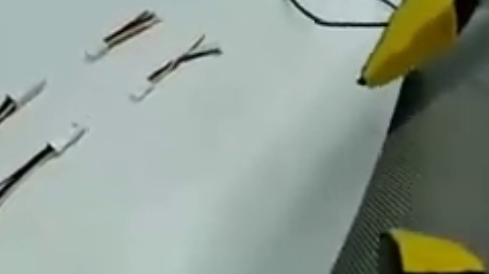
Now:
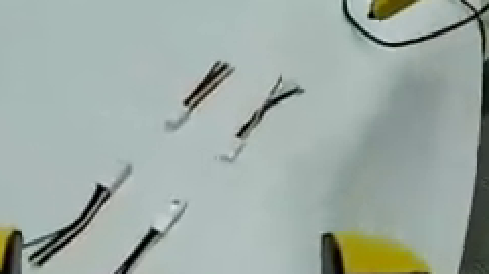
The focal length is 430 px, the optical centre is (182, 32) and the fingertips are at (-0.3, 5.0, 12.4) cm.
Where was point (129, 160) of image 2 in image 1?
[43, 79]
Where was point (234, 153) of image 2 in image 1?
[142, 94]
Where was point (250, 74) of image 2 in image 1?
[174, 28]
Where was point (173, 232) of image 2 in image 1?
[68, 153]
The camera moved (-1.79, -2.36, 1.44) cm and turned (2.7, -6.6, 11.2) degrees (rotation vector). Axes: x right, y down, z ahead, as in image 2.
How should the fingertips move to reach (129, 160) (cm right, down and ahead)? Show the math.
In image 1: (43, 79)
Lens distortion: small
Corrected for the turn = (43, 79) rotated by (-2.7, 6.6, -11.2) degrees = (108, 119)
Parallax in y = 119 − 160 = -41 px
Pixels from centre = 119 − 32 = 87 px
Depth = (focal length × move down − pixels from centre × move ahead) / parallax = (430 × (-2.36) − 87 × 1.44) / (-41) = (-1014.8 − 125.28) / (-41) = -1140.08 / (-41) = 27.8 cm
Right of the camera ≈ -3.6 cm
Down from the camera ≈ 8.5 cm
From the fingertips = (right, down, depth) − fingertips = (-3.6, 8.5, 27.8) − (-0.3, 5.0, 12.4) = (-3.3, 3.5, 15.4) cm
Between the fingers? no
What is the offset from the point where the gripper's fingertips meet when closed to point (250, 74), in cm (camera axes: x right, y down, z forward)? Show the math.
In image 1: (174, 28)
Lens distortion: small
Corrected for the turn = (174, 28) rotated by (-2.7, 6.6, -11.2) degrees = (225, 45)
Parallax in y = 45 − 74 = -29 px
Pixels from centre = 45 − 32 = 13 px
Depth = (focal length × move down − pixels from centre × move ahead) / parallax = (430 × (-2.36) − 13 × 1.44) / (-29) = (-1014.8 − 18.72) / (-29) = -1033.52 / (-29) = 35.6 cm
Right of the camera = (x − centre x) × depth / focal length = (250 − 182) × 35.6 / 430 = 5.6 cm
Down from the camera = (y − centre y) × depth / focal length = (74 − 32) × 35.6 / 430 = 3.5 cm
From the fingertips = (right, down, depth) − fingertips = (5.6, 3.5, 35.6) − (-0.3, 5.0, 12.4) = (5.9, -1.5, 23.2) cm
Between the fingers? no
